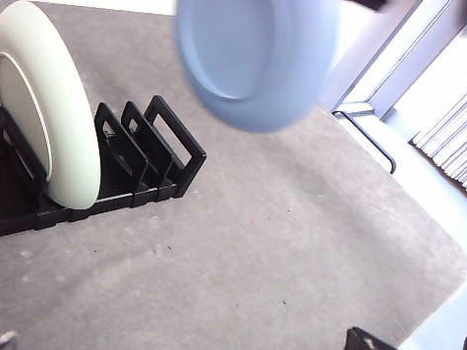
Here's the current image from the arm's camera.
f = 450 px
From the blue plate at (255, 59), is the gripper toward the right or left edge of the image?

Left

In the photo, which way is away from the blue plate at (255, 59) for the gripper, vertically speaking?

Down

